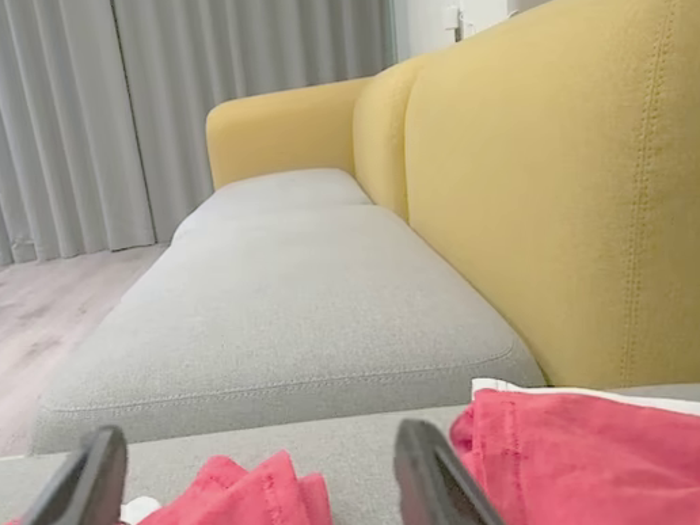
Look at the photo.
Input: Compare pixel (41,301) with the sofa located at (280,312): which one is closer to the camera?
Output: The sofa located at (280,312)
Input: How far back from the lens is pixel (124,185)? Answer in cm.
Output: 383.6 centimeters
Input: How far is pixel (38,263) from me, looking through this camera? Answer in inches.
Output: 148.5 inches
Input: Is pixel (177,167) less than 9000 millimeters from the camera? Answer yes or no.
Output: Yes
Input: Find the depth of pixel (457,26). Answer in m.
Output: 2.427 meters
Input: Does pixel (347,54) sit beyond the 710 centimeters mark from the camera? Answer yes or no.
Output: No
